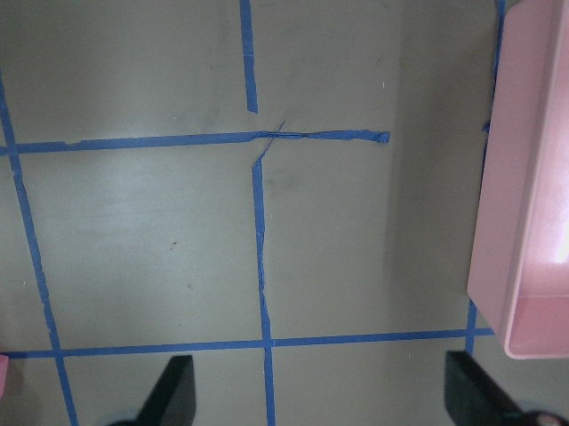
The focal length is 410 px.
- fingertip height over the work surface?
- About 11.1 inches
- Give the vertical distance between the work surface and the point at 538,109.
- About 3.5 inches
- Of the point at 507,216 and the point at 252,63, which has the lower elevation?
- The point at 252,63
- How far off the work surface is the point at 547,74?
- About 3.6 inches
